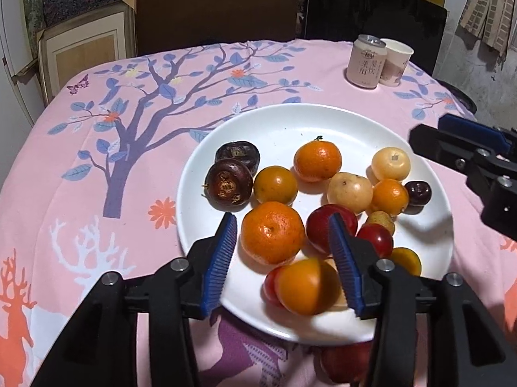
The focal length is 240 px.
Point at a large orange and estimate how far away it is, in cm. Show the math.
Position in the image: (272, 232)
Edges: (254, 259), (291, 207)
Size in the image = √((291 − 254)² + (259 − 207)²) = 64 px
Physical size ≈ 4.6 cm
Depth = focal length × physical size / size in the image = 240 × 4.6 / 64 = 17.2 cm
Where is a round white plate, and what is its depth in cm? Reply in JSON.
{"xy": [285, 129], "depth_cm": 28.6}
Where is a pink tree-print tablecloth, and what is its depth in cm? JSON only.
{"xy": [89, 176], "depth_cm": 21.9}
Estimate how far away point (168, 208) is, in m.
0.209
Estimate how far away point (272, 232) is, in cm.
15.7
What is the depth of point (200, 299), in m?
0.064
